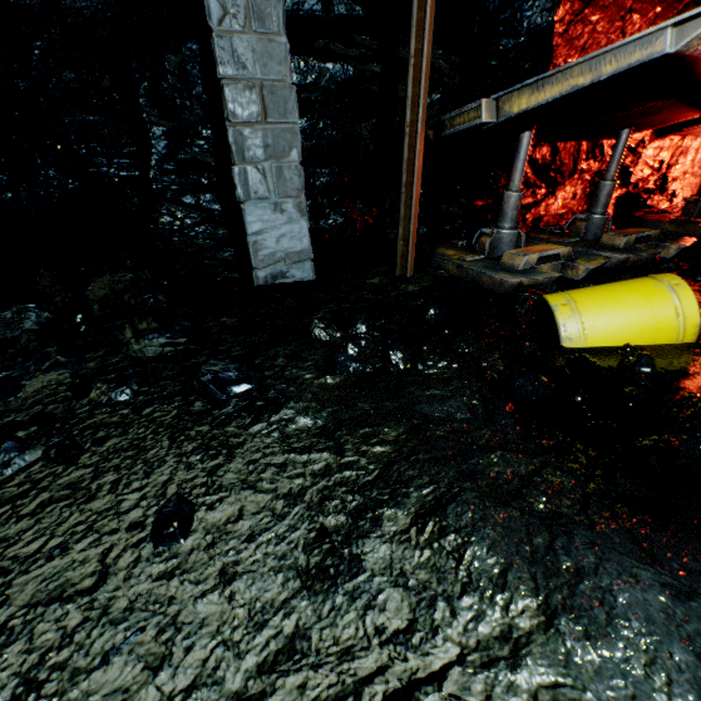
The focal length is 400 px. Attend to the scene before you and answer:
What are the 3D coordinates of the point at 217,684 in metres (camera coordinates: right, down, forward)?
(-0.39, 0.98, 1.19)

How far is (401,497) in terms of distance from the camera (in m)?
1.84

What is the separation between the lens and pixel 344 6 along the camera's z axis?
19.5 ft

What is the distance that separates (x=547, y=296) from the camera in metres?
3.82

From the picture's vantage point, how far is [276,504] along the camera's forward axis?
1869 millimetres

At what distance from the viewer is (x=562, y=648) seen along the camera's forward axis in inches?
45.8

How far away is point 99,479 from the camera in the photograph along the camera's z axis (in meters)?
2.02

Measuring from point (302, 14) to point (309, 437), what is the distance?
18.2ft

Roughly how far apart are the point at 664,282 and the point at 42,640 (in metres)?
4.71

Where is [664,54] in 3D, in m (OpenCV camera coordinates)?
(2.15, -2.02, 2.67)

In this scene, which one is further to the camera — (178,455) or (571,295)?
(571,295)

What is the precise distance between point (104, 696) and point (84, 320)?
344cm

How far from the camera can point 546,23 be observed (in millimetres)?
5119

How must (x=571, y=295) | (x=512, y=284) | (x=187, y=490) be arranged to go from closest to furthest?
(x=187, y=490)
(x=571, y=295)
(x=512, y=284)

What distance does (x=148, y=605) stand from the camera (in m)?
1.42

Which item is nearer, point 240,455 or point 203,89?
point 240,455

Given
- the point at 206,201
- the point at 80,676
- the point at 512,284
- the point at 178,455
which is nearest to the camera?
the point at 80,676

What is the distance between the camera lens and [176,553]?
5.34 feet

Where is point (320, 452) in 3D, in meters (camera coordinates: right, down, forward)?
(-0.16, 0.56, 2.23)

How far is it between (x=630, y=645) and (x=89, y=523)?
203 centimetres

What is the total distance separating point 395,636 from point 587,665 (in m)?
0.56

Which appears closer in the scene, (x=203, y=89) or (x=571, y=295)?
(x=571, y=295)

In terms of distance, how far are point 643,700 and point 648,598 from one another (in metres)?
0.33
